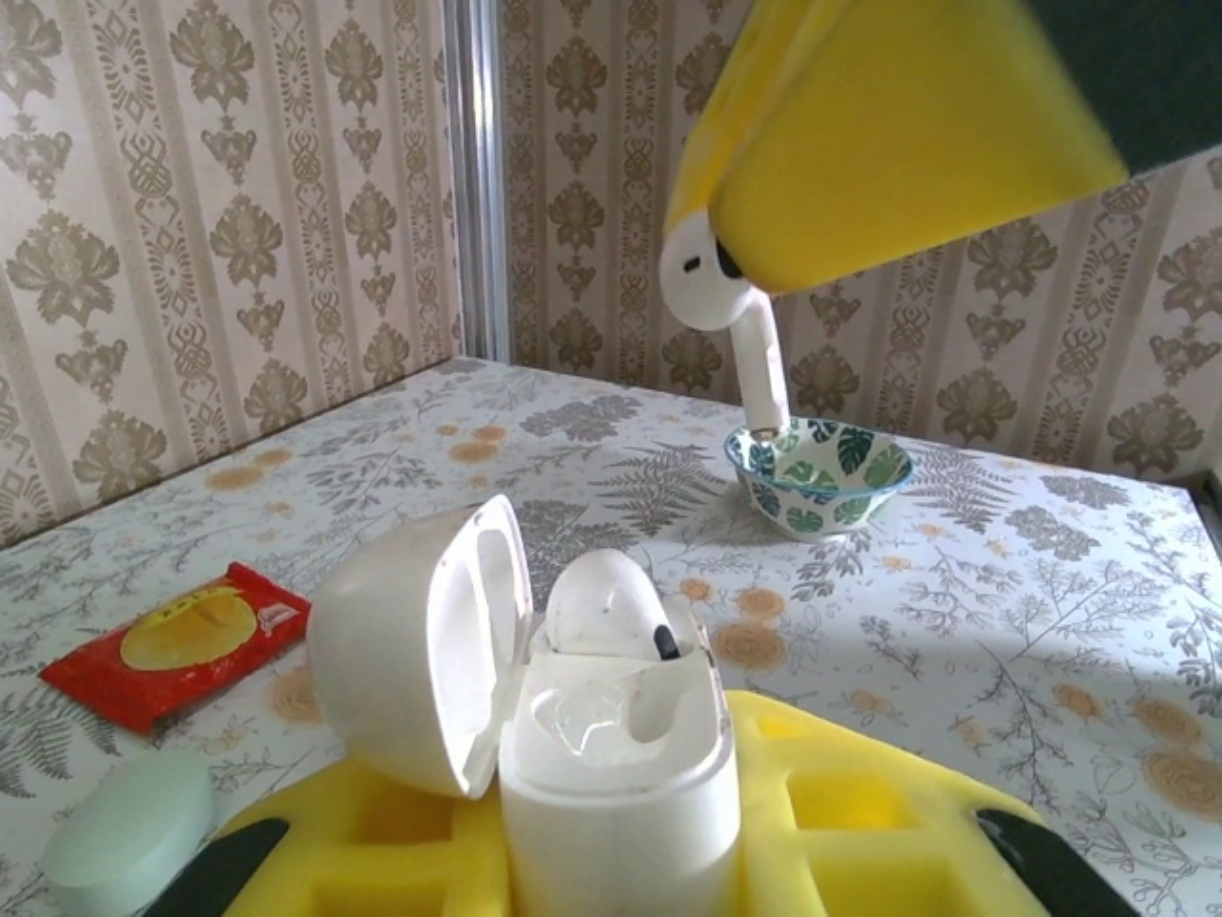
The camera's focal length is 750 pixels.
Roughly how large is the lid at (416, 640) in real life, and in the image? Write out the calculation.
True size ~ 2.4 cm
Endpoints: (381, 768), (452, 513)
Apparent size = sqrt((452 - 381)**2 + (768 - 513)**2) = 265 px
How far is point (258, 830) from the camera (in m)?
0.060
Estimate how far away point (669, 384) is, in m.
0.820
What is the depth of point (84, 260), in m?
0.495
